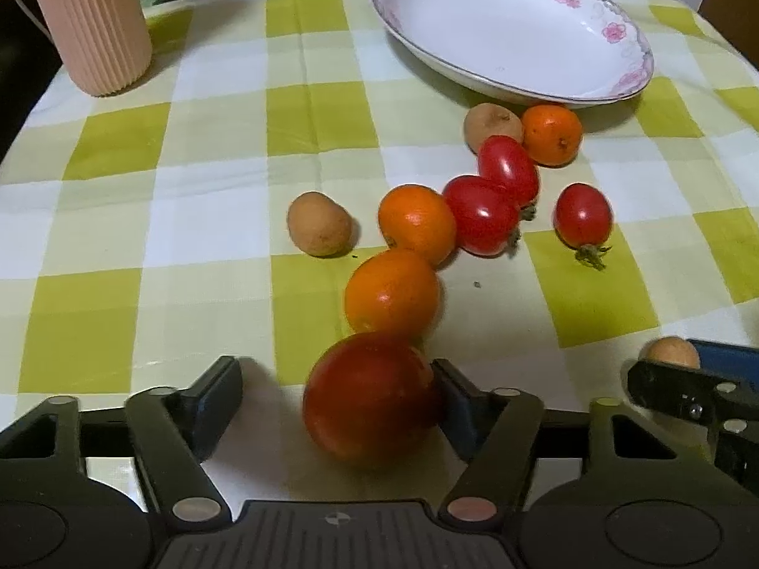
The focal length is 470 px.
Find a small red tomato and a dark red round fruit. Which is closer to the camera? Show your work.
Small red tomato: pixel (485, 215), depth ≈ 18.1 cm
Dark red round fruit: pixel (371, 395), depth ≈ 12.8 cm
Compare the depths: 12.8 < 18.1
Answer: dark red round fruit
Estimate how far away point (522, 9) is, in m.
0.292
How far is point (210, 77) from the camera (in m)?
0.263
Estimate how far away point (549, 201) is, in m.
0.212
